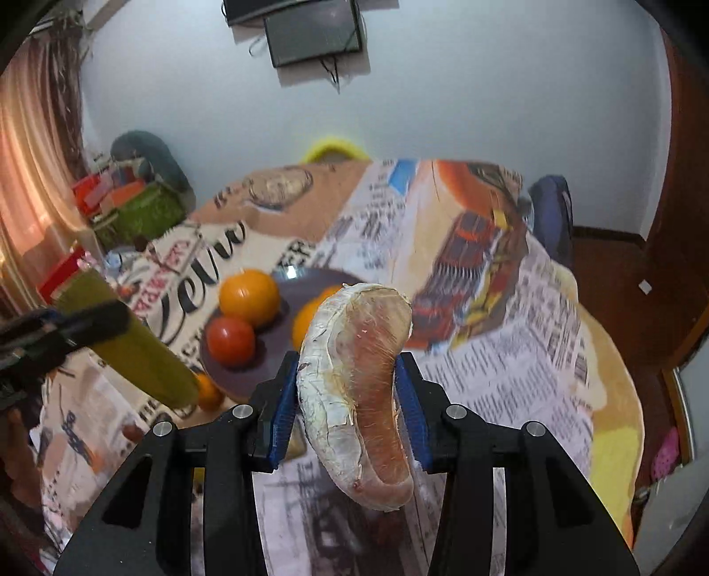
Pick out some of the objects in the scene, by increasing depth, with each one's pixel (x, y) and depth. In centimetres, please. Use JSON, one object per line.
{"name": "orange fruit", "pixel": [210, 398], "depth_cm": 21.7}
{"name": "red tomato", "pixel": [231, 341], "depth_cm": 22.6}
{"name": "orange fruit", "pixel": [302, 320], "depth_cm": 23.1}
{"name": "orange fruit", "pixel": [253, 296], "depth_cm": 26.2}
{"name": "dark gray plate", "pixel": [298, 286], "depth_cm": 32.7}
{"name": "green bag", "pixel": [158, 208], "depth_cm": 124.5}

